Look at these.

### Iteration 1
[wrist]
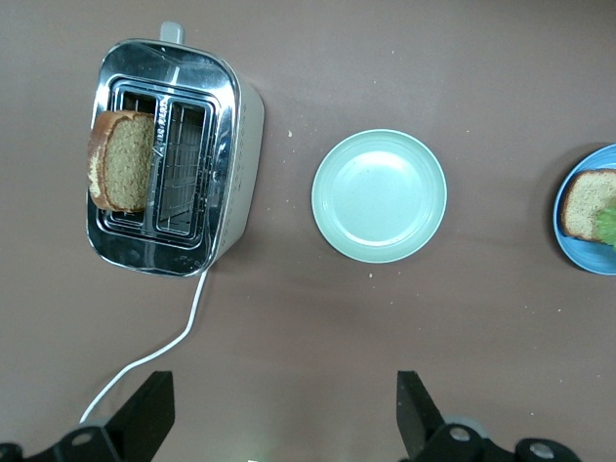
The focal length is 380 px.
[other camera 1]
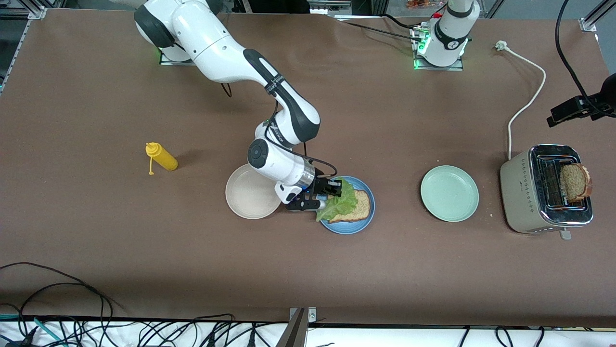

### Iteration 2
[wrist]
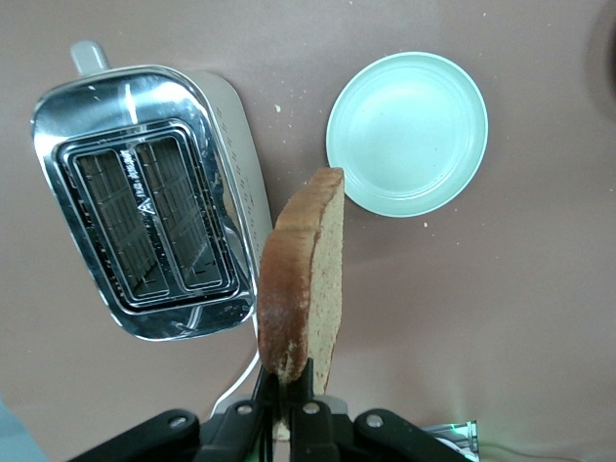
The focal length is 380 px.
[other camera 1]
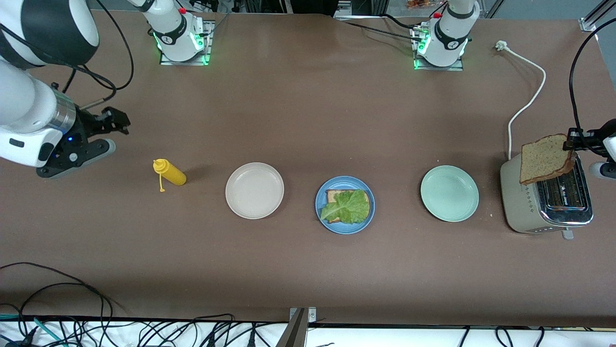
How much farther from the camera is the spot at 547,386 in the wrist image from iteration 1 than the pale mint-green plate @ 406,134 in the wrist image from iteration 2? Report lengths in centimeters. 15.5
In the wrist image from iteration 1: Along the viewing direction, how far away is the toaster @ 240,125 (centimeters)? 41.1
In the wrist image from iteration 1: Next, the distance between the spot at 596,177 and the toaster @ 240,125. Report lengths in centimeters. 50.8
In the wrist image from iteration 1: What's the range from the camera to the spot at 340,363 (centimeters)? 63.8
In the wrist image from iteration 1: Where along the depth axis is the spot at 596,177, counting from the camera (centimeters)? 54.1
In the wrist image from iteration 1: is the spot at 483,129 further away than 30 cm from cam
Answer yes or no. yes
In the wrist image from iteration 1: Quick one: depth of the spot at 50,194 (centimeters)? 59.9
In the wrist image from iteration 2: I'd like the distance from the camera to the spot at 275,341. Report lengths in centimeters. 13.3
